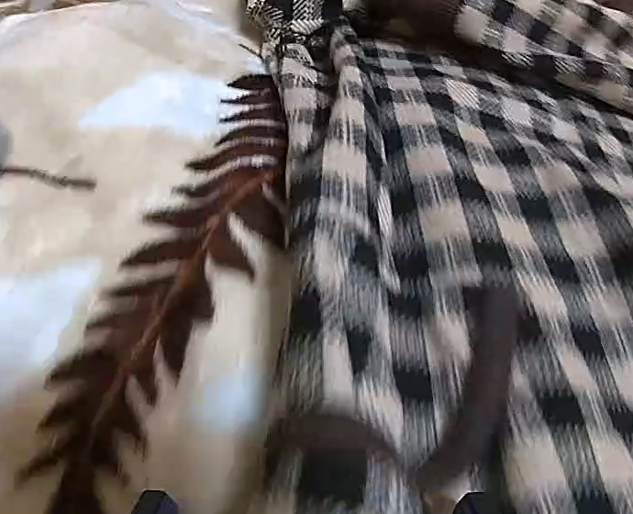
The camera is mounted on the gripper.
The z-distance from the camera to the point at (262, 87) is 24 cm.
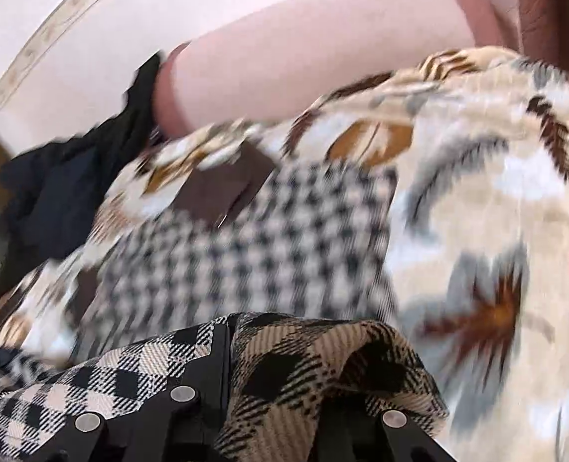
The z-distance from the camera to the point at (173, 108) is 61 cm.
